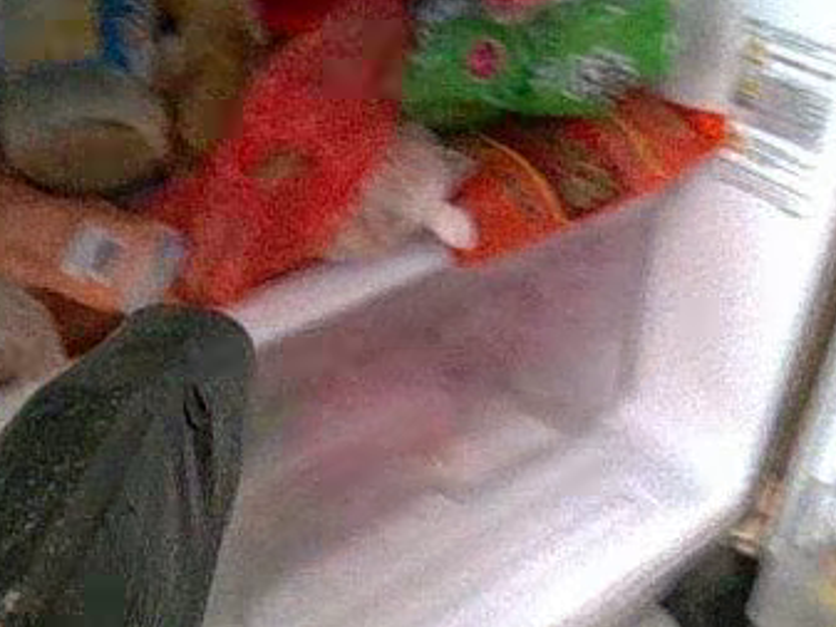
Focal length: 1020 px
3D dist the red bag at pixel (264, 204) to the green packet at pixel (576, 50) ... 19.5 centimetres.
length estimate for the green packet at pixel (576, 50) ... 16.0 centimetres.
the green packet at pixel (576, 50) width (real) ... 6.0 centimetres.
the red bag at pixel (264, 204) camera range ... 53.3 centimetres.
